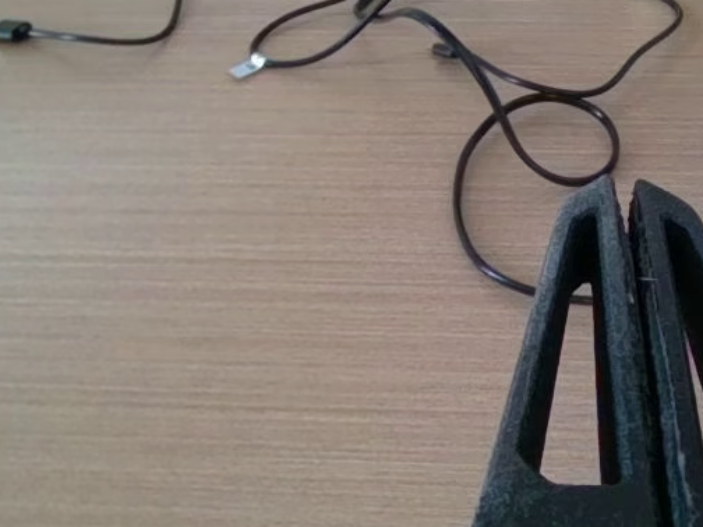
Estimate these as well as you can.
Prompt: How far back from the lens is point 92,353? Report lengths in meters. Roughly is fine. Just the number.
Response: 0.36

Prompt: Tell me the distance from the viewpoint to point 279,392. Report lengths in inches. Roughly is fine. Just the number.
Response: 13

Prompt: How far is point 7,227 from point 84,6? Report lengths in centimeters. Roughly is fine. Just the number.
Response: 17

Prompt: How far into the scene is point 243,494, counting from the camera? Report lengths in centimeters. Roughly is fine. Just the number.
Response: 31

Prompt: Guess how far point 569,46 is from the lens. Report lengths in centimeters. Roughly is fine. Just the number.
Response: 44

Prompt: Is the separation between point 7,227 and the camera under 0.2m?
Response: no

